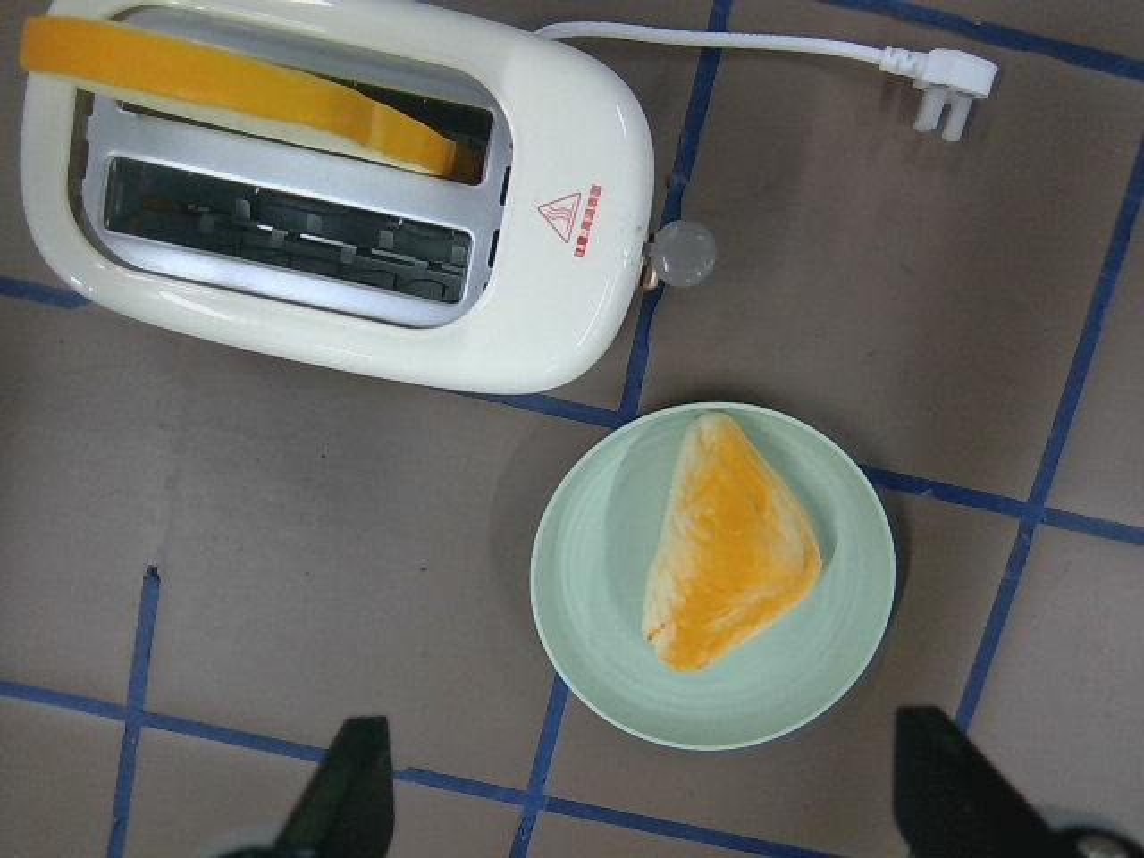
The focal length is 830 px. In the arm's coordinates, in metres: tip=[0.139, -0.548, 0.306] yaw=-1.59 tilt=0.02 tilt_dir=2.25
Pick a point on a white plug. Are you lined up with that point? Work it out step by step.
White plug: at (955, 79)
Spot straight below the gripper: (606, 477)
Offset right in the picture ≈ 0.174 m
Offset up in the picture ≈ 0.200 m
Picture right, in the arm's axes = (cos(yaw), sin(yaw)) = (cos(-1.59), sin(-1.59)) = (-0.019, -1.000)
Picture up, in the arm's axes = (-sin(yaw), cos(yaw)) = (1.000, -0.019)
Move = offset right · picture right + offset up · picture up = 0.174 · (-0.019, -1.000) + 0.200 · (1.000, -0.019) = (0.197, -0.178) m
Target = tip + move = (0.139, -0.548) + (0.197, -0.178) = (0.336, -0.726) m
Distance to move = √(0.197² + (-0.178)²) = 0.266 m
Lined up (within 0.02 m)? 0.266 ≥ 0.02, so no
